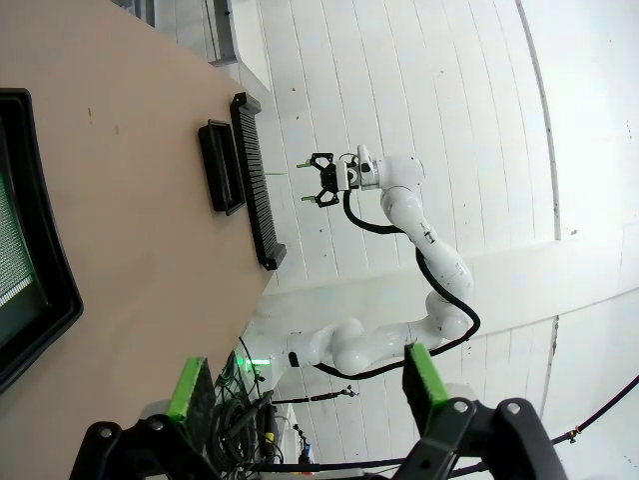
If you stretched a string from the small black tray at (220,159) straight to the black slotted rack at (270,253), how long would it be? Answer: 36.8 cm
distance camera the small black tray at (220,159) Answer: It's 69.6 cm away.
